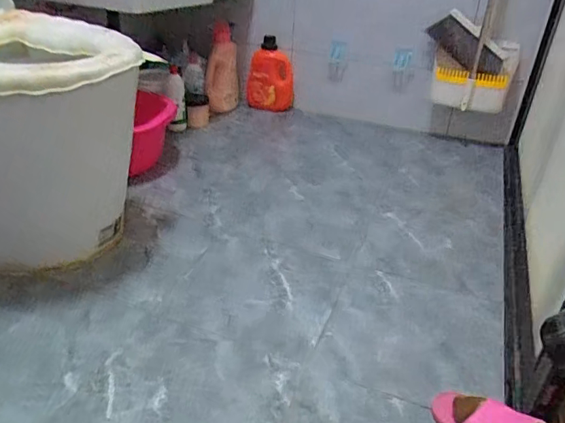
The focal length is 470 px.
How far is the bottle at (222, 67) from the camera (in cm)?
159.7
